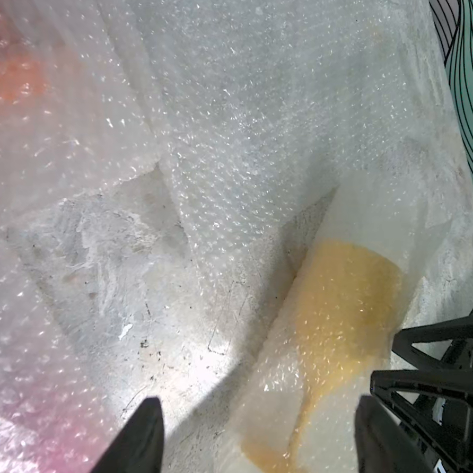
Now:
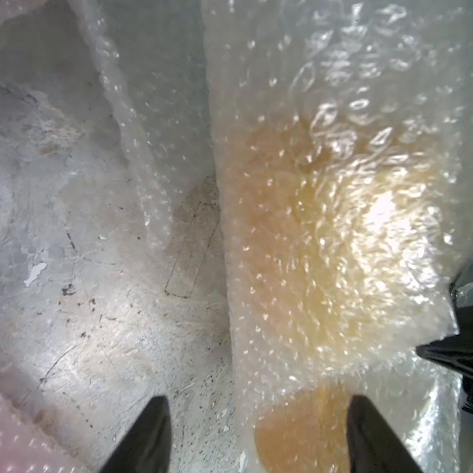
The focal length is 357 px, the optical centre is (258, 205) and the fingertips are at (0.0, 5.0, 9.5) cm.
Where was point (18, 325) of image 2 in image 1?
[113, 367]
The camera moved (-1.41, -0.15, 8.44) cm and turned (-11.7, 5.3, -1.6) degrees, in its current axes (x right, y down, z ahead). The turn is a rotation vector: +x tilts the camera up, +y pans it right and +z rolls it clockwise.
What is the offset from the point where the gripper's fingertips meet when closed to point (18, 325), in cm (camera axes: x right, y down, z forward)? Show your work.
Same point in image 1: (113, 367)
Lens distortion: small
Corrected for the turn = (113, 367) rotated by (11.7, -5.3, 1.6) degrees = (81, 286)
Parallax in x = 81 - 18 = 63 px
Pixels from centre = 81 - 258 = -177 px
Depth = (focal length * move right - pixels from centre * move ahead) / parallax = (357 * (-1.41) - (-177) * 8.44) / 63 = (-503.37 - (-1493.88)) / 63 = 990.51 / 63 = 15.7 cm
Right of the camera ~ -10.5 cm
Down from the camera ~ 4.9 cm
Offset = (right, down, depth) - fingertips = (-10.5, 4.9, 15.7) - (0.0, 5.0, 9.5) = (-10.5, -0.1, 6.2) cm
Between the fingers? no
